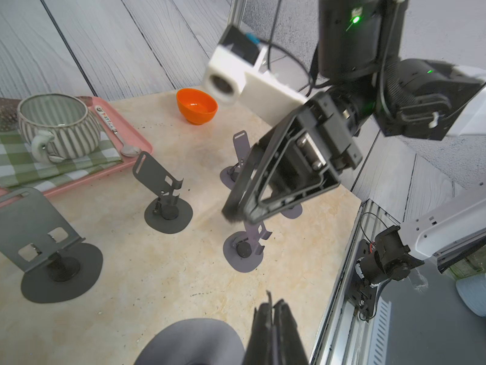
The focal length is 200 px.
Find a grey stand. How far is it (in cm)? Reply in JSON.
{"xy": [168, 212], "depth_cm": 40.4}
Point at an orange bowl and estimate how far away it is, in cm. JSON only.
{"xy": [205, 104], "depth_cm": 60.9}
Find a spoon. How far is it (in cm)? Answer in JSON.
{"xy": [130, 151], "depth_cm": 44.0}
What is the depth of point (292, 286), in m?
0.42
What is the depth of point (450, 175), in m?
0.60
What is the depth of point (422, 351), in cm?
45.9
